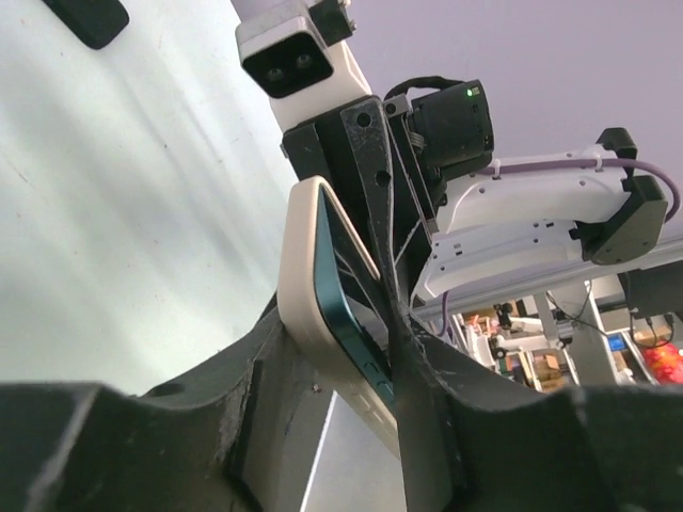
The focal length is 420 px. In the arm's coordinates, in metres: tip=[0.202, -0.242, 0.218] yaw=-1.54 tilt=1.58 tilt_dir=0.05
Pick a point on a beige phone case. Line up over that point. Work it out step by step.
Beige phone case: at (297, 304)
Spot straight below the gripper: (3, 415)
Error right in the image ≈ -0.029 m, after correcting for the viewing angle (in raw pixels, the point is right of the landing spot)
Error up in the image ≈ -0.016 m, after correcting for the viewing angle (in raw pixels, the point is above the landing spot)
Image right, in the arm's axes = (cos(yaw), sin(yaw)) = (cos(-1.54), sin(-1.54)) = (0.031, -1.000)
Image up, in the arm's axes = (-sin(yaw), cos(yaw)) = (1.000, 0.031)
Move = error right · image right + error up · image up = -0.029 · (0.031, -1.000) + (-0.016) · (1.000, 0.031) = (-0.017, 0.029) m
Goal = tip + move = (0.202, -0.242) + (-0.017, 0.029) = (0.185, -0.213) m
Distance to move = √((-0.017)² + 0.029²) = 0.034 m
Lined up to begin with (within 0.02 m)? 0.034 ≥ 0.02, so no
